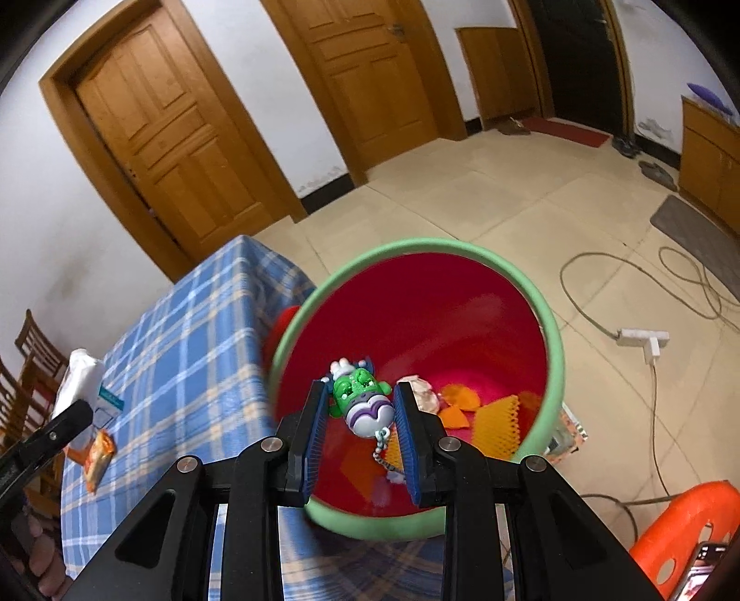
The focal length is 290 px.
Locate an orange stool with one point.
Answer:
(685, 532)

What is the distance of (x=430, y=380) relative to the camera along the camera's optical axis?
1.321 ft

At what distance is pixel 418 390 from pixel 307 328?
18.7 cm

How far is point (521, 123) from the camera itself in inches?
63.98

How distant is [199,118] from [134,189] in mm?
644

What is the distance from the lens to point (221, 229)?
1738 millimetres

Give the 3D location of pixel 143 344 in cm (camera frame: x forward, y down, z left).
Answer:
(33.7, 4.3, 33.3)

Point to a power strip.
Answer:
[643, 337]

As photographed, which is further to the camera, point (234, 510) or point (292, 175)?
point (292, 175)

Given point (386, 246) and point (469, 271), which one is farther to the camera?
point (386, 246)

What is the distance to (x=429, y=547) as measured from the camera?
0.190 metres

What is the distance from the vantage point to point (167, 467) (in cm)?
17.6

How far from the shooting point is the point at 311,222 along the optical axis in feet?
5.340

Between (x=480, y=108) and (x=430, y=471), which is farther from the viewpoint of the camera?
(x=480, y=108)

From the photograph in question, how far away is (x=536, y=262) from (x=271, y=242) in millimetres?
1454

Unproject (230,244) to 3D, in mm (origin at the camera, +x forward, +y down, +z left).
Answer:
(412, -115, 213)

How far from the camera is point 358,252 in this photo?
1245mm

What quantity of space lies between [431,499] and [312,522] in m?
0.117

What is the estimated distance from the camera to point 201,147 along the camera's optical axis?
4.373 ft
